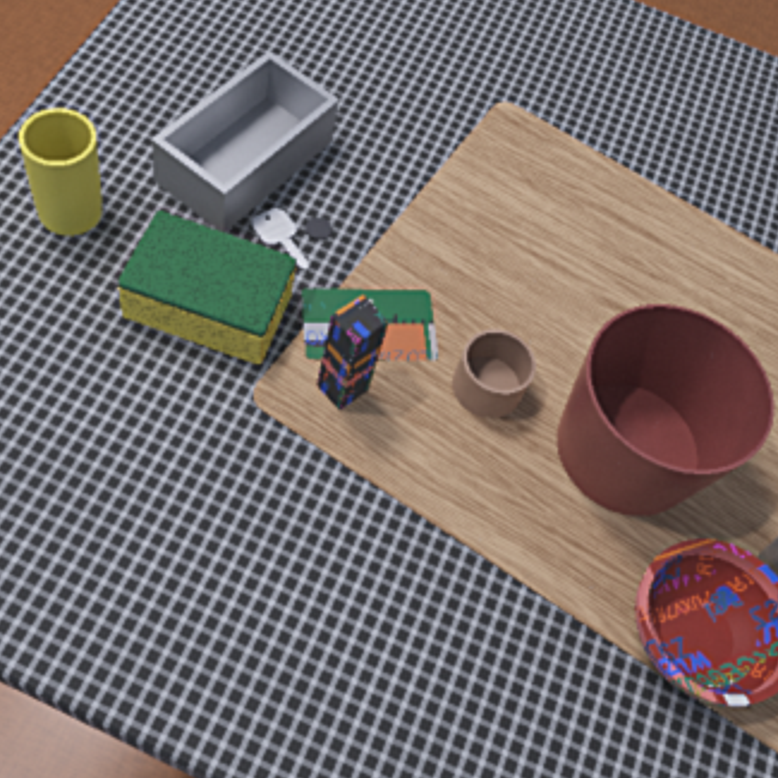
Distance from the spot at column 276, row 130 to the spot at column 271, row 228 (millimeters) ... 87
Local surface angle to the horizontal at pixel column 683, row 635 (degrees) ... 0
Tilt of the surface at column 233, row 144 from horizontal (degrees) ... 1
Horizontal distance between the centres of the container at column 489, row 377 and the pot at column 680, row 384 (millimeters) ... 96
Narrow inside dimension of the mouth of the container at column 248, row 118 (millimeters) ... 54
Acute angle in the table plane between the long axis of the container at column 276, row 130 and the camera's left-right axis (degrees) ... 52
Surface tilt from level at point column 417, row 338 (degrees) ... 0
